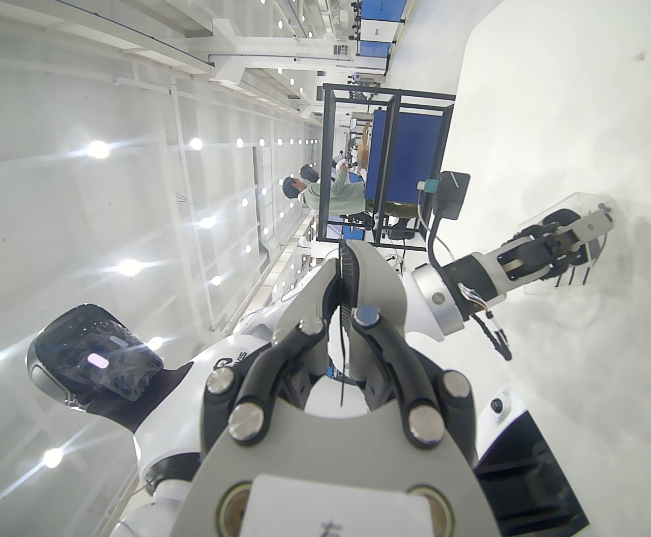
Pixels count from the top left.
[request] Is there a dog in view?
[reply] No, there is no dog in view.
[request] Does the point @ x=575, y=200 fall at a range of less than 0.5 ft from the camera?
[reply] no
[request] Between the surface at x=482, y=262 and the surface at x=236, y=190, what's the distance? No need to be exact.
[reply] about 19 ft
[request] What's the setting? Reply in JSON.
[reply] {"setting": "large bright indoor hall"}
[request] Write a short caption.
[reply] A wrist camera's sideways view shows a gripper in front of a white robot with a black head and another arm.
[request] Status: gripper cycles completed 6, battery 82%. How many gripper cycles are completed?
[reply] The gripper has completed 6 cycles.
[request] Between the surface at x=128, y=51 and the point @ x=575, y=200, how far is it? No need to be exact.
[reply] about 15 ft
